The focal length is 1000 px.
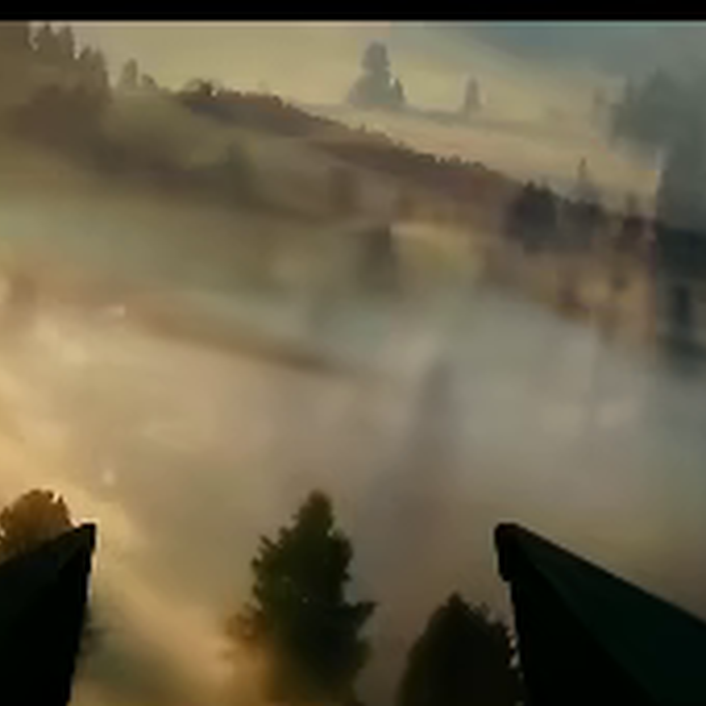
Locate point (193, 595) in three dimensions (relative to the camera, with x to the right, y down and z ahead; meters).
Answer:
(-0.069, 0.105, 0.427)

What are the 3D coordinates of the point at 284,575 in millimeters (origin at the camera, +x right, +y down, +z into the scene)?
(-30, 99, 440)

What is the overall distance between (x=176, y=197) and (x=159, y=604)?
0.671ft

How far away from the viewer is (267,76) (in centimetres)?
54.5

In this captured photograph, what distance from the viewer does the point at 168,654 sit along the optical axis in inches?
16.25

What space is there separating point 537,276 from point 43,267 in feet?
0.839

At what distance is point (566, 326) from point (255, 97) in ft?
0.674

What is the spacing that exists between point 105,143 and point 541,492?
279 mm

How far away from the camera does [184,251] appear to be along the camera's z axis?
19.44 inches

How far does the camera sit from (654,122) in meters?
0.605

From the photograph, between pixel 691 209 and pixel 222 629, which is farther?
pixel 691 209

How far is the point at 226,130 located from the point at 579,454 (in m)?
0.246

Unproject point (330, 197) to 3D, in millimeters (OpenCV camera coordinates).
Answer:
(-12, -82, 527)

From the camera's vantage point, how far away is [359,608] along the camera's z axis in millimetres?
441

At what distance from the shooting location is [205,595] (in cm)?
42.8

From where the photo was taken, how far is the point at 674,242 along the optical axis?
1.880ft

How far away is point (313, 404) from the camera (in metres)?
0.479

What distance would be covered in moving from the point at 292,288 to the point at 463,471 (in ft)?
0.404

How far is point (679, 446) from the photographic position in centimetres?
51.8
